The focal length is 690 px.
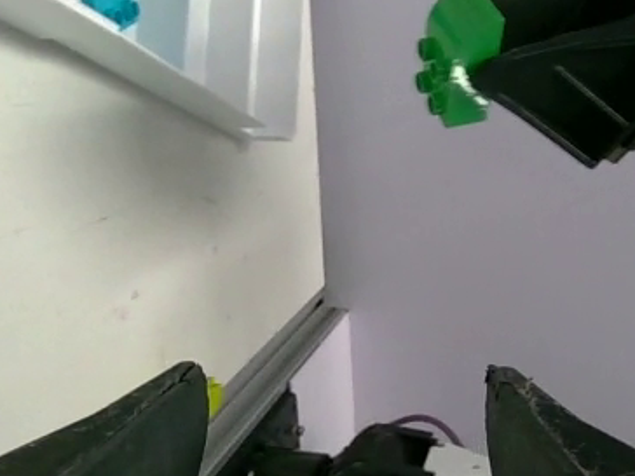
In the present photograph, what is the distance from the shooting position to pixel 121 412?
11.1cm

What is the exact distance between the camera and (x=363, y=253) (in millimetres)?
776

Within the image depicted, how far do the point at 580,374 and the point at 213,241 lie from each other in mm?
460

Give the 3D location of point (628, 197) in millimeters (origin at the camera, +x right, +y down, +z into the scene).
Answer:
(313, -40, 671)

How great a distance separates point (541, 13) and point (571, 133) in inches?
2.18

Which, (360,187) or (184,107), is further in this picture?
(360,187)

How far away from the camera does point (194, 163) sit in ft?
1.535

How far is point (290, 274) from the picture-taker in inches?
25.15

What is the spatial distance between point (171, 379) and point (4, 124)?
0.729 ft

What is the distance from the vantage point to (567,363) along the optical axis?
735mm

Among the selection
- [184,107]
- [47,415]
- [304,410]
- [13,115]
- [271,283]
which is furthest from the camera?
[304,410]

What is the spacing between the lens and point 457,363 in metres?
0.777

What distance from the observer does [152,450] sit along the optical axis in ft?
0.366

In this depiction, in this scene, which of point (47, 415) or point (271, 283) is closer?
point (47, 415)

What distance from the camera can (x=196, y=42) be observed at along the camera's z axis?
1.508 ft

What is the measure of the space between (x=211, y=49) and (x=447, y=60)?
23.7 centimetres

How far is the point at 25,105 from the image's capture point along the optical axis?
1.055ft

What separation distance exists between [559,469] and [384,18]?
66.5cm

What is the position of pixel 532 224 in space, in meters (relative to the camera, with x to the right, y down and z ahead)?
(0.227, -0.014, 0.709)

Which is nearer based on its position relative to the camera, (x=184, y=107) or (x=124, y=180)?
(x=124, y=180)

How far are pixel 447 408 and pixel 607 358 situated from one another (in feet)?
0.639

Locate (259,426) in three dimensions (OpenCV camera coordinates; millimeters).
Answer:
(-47, 154, 553)

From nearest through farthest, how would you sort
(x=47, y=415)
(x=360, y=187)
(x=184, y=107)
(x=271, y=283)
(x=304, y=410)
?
(x=47, y=415) → (x=184, y=107) → (x=271, y=283) → (x=304, y=410) → (x=360, y=187)
